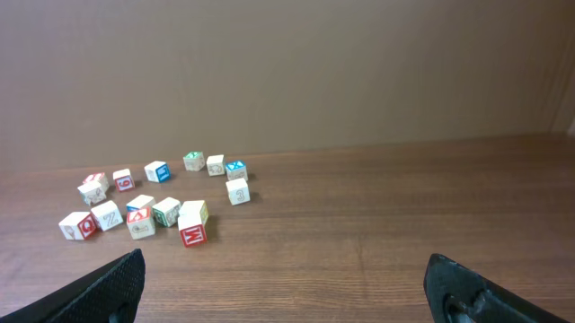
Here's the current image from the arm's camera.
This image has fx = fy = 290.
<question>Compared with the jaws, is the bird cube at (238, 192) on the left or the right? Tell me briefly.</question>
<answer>Left, I think.</answer>
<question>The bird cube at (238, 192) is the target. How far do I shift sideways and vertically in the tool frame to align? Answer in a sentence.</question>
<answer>Go 7.5 cm to the left and 16.5 cm down.</answer>
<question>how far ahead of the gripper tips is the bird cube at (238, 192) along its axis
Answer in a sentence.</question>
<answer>That'd be 32.5 cm.</answer>
